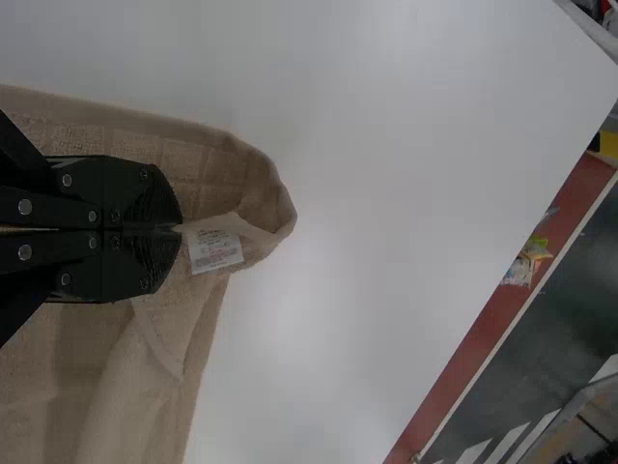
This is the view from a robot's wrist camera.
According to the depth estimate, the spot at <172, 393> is 0.341 meters from the camera.
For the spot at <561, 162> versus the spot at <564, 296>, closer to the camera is the spot at <561, 162>.
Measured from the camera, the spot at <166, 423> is 0.354 meters away.
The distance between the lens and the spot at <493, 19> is 0.311 meters.
